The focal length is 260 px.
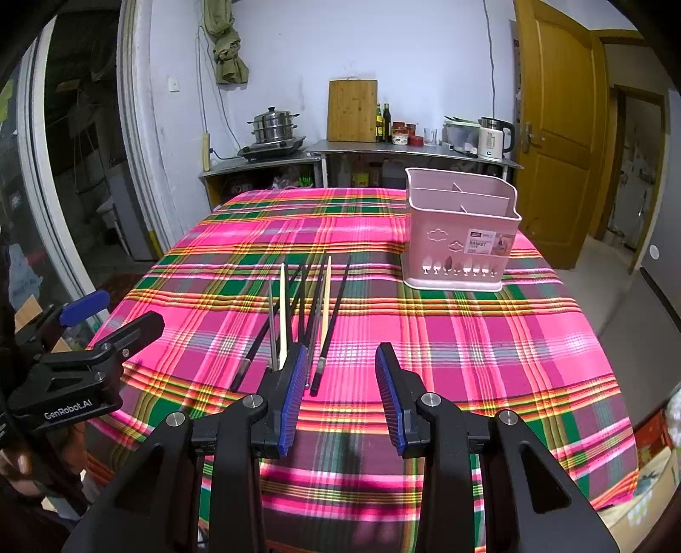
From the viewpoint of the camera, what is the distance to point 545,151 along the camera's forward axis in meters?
1.046

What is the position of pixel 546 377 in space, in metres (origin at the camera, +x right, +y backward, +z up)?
(0.227, -0.207, -0.099)

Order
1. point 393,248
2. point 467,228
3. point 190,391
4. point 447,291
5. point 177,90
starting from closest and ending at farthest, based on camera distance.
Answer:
point 190,391 < point 467,228 < point 447,291 < point 393,248 < point 177,90

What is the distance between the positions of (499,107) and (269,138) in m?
1.550

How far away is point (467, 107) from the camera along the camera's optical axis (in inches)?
50.79

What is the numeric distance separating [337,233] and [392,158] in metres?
1.304

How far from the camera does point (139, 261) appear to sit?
176.5cm

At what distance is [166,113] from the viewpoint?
90.7 cm

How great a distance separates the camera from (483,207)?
302 millimetres

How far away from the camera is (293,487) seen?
15.6cm

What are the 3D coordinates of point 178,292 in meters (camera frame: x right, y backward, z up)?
(-0.258, -0.363, -0.010)

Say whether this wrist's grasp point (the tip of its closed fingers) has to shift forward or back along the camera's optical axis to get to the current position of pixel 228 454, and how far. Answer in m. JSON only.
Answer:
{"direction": "back", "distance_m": 0.075}

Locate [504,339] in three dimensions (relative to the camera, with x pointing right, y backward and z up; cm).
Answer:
(19.3, -25.8, -6.2)

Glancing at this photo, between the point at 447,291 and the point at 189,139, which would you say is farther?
the point at 189,139

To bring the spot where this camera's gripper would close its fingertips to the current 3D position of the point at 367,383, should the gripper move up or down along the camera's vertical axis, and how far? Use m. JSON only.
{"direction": "down", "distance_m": 0.055}

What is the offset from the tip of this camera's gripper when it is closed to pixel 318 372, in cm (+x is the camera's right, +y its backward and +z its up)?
(-2.2, -11.6, -4.7)

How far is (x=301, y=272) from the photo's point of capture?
38.4 centimetres

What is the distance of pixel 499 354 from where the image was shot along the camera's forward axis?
0.799 feet

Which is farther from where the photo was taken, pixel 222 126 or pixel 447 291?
pixel 222 126

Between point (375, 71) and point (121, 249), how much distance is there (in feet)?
9.181

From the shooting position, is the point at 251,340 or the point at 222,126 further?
the point at 222,126

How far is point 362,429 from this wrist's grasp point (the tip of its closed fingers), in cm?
10.9

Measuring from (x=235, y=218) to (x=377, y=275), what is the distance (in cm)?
39.9

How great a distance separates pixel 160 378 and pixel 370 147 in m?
1.407

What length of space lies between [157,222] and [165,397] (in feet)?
4.451

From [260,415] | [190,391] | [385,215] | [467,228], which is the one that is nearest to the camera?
[260,415]

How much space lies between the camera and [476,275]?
1.046ft
